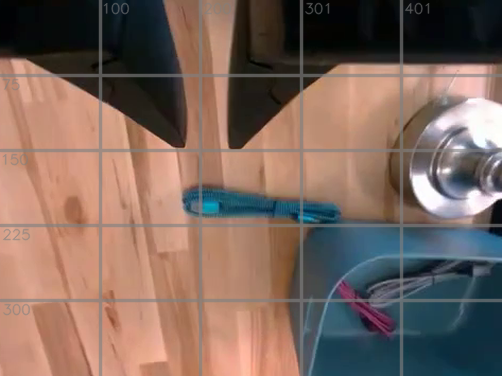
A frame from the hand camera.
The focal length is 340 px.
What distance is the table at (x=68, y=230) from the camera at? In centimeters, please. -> ~34.7cm
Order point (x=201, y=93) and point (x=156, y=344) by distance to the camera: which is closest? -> Point (x=201, y=93)
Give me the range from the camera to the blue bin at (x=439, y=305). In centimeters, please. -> ~45.4cm
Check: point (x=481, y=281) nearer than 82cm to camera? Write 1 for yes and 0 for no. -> 1
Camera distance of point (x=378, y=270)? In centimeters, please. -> ~42.2cm
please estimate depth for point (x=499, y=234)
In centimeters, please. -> ~43.1cm
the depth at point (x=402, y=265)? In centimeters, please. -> ~42.3cm
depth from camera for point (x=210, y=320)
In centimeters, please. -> ~41.1cm
